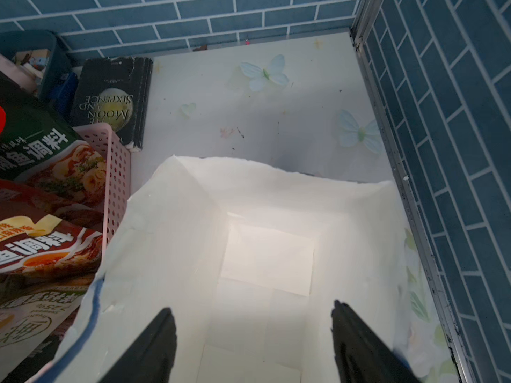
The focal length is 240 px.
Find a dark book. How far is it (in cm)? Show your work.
Pixel: (113, 87)
Endpoints: (74, 96), (146, 105)
Apparent size = √((146 − 74)² + (105 − 96)²) = 73 px
Actual size ≈ 16.4 cm
Distance = focal length × actual size ÷ apparent size = 240 × 16.4 ÷ 73 = 53.9 cm
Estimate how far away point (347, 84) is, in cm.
53.0
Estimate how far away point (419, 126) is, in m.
0.45
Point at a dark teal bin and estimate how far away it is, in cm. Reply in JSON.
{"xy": [13, 41], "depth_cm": 53.4}
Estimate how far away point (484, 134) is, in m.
0.32
